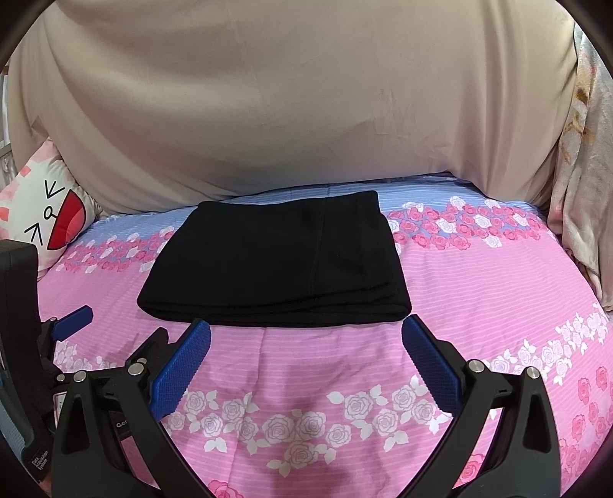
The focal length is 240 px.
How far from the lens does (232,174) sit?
38.5 cm

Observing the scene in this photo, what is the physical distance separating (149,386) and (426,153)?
1.447 ft

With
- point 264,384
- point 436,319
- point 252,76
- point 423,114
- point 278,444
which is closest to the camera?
point 278,444

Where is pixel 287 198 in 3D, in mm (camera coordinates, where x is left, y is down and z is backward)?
(32, -93, -430)

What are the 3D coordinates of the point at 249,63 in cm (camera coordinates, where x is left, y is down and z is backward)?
(7.1, -24.2, -23.1)

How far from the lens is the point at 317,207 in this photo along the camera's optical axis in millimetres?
301

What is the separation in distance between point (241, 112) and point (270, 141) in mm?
62

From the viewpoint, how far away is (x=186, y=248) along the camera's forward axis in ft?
0.904

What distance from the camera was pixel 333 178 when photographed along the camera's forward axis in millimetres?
406

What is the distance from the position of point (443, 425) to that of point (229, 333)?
0.716ft

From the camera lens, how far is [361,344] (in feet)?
0.653

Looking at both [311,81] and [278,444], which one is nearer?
[278,444]

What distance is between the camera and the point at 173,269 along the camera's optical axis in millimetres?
249

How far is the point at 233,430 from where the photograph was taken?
0.141 meters

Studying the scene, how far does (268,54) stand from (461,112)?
30.6 cm

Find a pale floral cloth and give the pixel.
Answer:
(586,191)

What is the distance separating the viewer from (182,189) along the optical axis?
1.424 feet

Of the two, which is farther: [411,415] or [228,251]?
[228,251]
